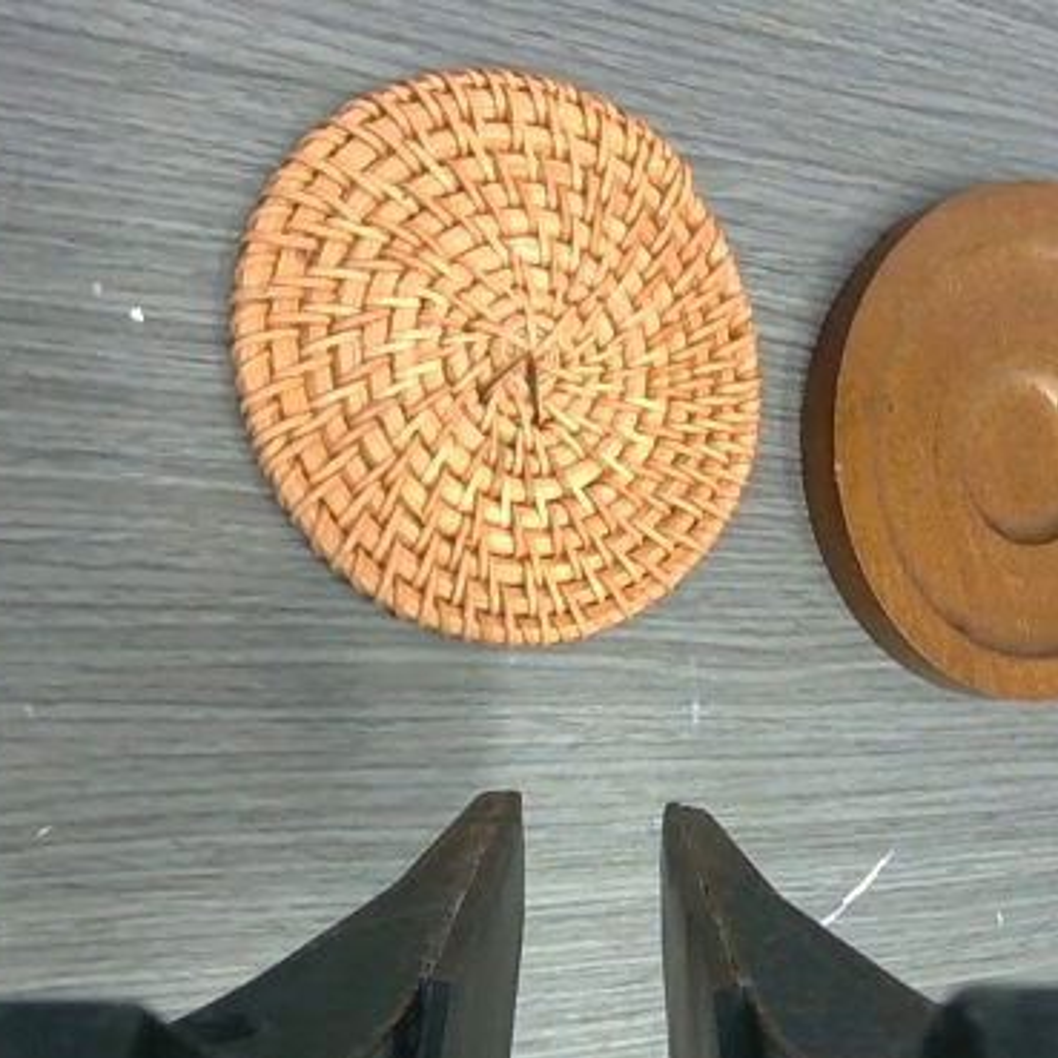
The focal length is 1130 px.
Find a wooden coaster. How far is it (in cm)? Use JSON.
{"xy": [1013, 402], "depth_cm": 24.1}
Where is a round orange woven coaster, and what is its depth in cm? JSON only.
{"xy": [497, 331], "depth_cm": 19.3}
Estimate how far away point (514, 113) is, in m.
0.193
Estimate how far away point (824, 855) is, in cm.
23.6
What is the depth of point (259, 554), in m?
0.187
